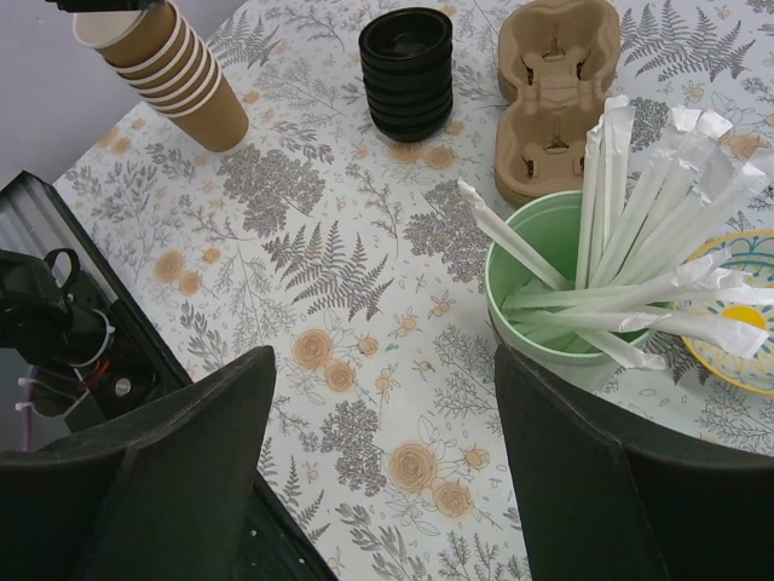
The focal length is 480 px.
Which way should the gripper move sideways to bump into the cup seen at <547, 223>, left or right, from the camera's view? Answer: right
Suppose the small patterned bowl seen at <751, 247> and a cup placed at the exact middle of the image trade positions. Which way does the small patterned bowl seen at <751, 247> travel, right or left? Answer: left
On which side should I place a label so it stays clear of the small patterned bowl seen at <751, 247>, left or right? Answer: left
